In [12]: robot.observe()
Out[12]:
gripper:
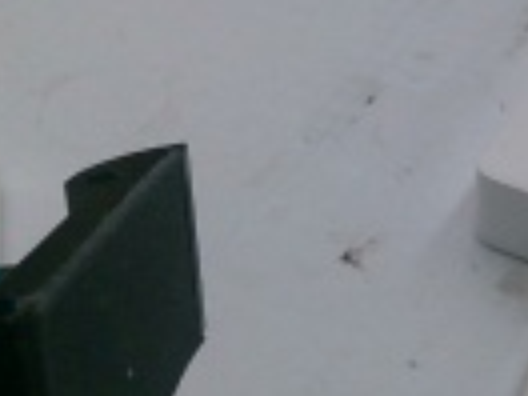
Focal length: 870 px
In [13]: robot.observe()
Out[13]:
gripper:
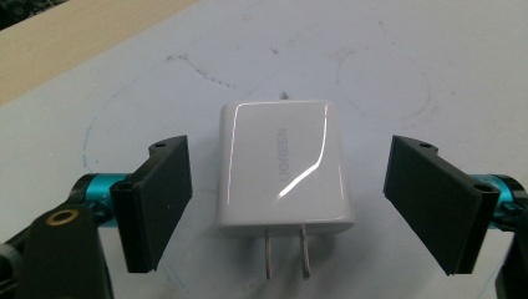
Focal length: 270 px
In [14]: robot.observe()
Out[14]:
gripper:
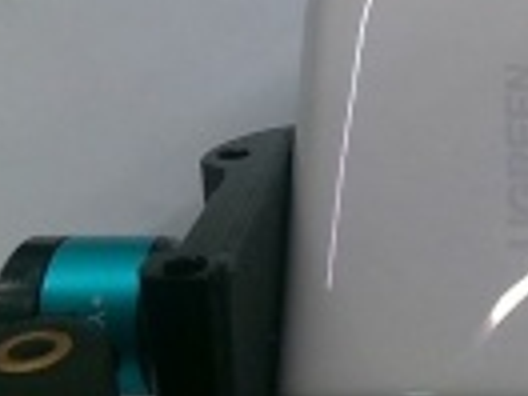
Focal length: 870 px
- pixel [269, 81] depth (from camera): 10.3 cm
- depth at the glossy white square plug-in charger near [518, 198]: 8.5 cm
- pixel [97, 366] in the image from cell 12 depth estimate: 8.2 cm
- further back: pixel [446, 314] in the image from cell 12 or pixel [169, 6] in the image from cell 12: pixel [169, 6] in the image from cell 12
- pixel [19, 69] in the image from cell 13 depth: 15.1 cm
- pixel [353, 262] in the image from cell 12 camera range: 26.1 cm
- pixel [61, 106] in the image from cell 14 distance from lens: 12.5 cm
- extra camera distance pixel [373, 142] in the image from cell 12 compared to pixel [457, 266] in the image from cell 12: 4.9 cm
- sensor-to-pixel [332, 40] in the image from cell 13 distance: 16.4 cm
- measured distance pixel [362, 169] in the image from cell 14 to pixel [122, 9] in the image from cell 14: 5.5 cm
